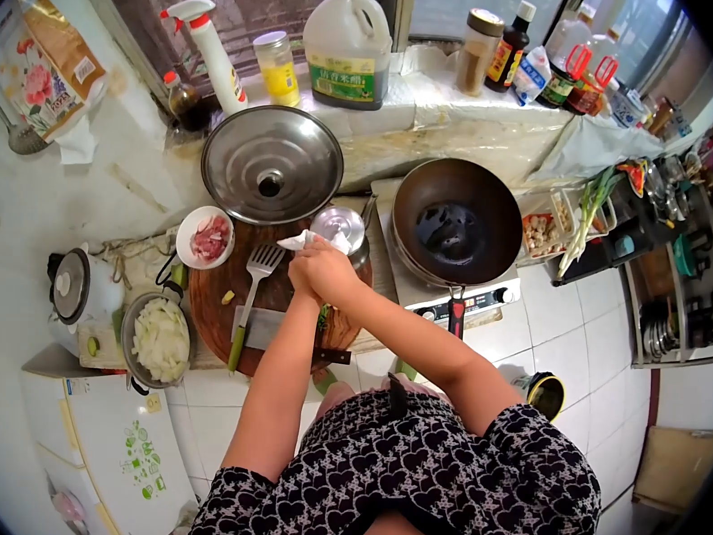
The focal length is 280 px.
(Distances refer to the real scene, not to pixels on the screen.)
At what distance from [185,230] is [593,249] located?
1.693m

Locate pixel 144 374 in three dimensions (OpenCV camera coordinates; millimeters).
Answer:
(-609, 318, 587)

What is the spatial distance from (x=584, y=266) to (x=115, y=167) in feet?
5.948

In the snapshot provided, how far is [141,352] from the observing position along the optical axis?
592 mm

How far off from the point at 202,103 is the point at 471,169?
2.146 feet

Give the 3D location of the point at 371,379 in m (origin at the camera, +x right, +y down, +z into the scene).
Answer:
(0.075, 0.538, 1.256)

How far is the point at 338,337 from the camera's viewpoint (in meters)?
0.603

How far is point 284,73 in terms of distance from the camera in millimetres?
376

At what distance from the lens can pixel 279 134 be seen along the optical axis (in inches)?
21.60

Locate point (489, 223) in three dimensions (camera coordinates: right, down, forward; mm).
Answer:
(329, -107, 624)

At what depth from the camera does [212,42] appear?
0.289 metres

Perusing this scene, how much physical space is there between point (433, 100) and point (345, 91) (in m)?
0.185

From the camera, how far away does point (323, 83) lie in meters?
0.408

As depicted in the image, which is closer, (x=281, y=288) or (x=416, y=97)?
(x=416, y=97)

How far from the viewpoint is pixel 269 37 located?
1.028 feet

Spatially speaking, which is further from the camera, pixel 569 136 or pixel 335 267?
pixel 569 136

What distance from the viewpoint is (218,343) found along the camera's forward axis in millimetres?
595

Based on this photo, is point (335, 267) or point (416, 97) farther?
point (416, 97)

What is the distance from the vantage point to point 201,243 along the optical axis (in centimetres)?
58.9

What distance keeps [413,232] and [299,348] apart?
42.4 cm

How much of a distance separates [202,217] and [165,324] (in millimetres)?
311
